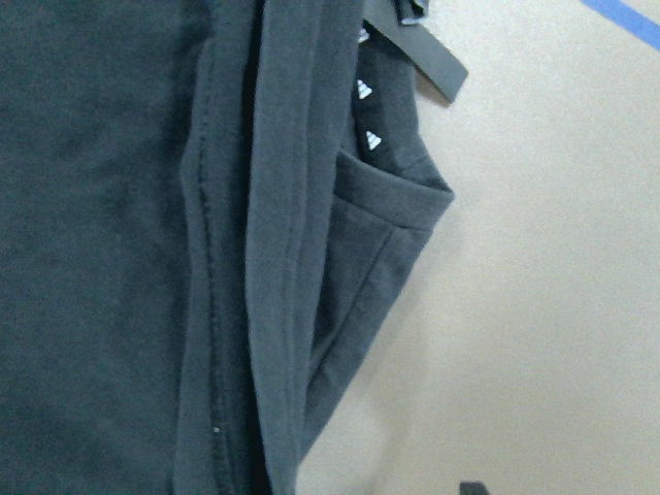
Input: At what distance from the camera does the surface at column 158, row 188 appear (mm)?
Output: around 154 millimetres
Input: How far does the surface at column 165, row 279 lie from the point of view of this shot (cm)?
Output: around 15.1 centimetres
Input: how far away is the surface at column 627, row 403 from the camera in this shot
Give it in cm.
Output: around 20.8 centimetres
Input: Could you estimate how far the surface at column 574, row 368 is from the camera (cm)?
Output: around 20.1 centimetres
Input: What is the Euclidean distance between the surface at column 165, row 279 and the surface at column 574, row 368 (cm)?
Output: around 16.8 centimetres
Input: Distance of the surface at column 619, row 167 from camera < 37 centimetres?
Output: yes
